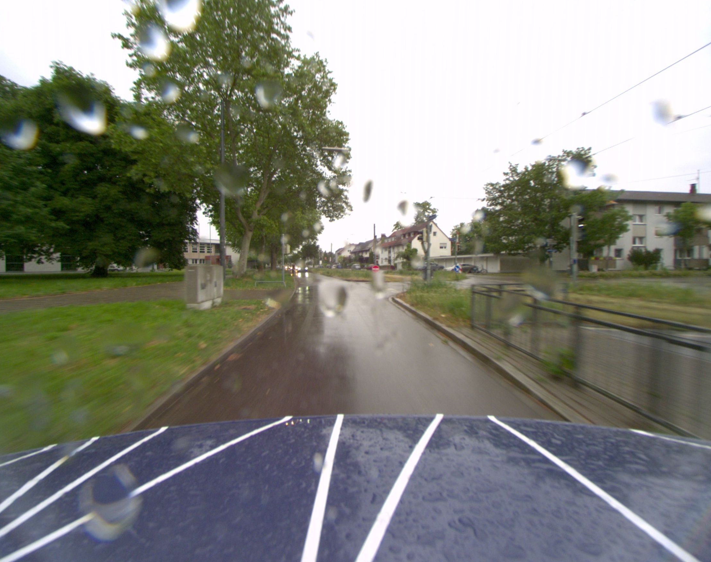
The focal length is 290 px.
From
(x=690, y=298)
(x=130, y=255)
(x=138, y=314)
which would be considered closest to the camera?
(x=138, y=314)

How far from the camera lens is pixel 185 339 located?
5558 mm

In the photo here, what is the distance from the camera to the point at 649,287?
12.4 metres

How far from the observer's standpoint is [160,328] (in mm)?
6288

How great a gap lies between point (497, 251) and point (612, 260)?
13035mm

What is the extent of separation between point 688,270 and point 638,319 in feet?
120

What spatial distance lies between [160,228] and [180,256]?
619 centimetres

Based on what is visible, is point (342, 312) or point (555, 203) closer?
point (342, 312)

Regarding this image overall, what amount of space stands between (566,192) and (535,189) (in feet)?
13.3

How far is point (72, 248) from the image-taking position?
17.6 meters

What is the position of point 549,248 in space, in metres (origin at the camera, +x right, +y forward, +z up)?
(22.02, 34.71, 3.74)

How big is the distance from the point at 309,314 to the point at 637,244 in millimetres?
47071

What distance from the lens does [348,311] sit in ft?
34.3

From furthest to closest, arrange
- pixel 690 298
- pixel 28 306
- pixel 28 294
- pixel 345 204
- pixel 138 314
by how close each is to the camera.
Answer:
pixel 345 204 → pixel 690 298 → pixel 28 294 → pixel 28 306 → pixel 138 314

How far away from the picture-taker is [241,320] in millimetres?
8147

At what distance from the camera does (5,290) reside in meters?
11.1

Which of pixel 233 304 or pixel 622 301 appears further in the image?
pixel 622 301

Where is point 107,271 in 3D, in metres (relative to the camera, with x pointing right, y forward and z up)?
(-19.97, 22.42, 0.75)

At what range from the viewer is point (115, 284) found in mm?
14680

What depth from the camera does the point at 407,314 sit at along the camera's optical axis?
955cm

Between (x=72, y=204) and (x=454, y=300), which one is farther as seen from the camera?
(x=72, y=204)

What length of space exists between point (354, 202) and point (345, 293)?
14.4m

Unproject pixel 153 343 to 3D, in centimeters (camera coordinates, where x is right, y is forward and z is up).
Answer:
(-371, 521, -114)
